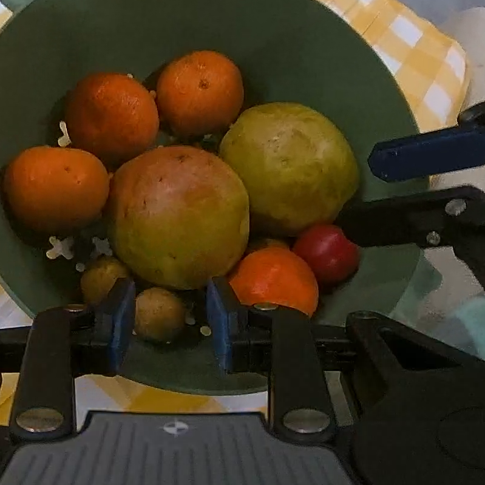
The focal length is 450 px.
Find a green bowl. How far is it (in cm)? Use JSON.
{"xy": [130, 14], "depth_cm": 21.7}
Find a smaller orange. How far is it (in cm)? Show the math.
Pixel: (272, 275)
Edge pixels: (233, 270), (317, 285)
Span in the image = √((317 - 233)² + (285 - 270)²) = 85 px
True span ≈ 3.5 cm
Depth = focal length × true span / span in the image = 450 × 3.5 / 85 = 18.5 cm
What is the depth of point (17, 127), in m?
0.190
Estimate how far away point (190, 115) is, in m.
0.230
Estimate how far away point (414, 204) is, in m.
0.129
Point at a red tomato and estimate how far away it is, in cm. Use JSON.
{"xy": [323, 247], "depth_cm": 19.2}
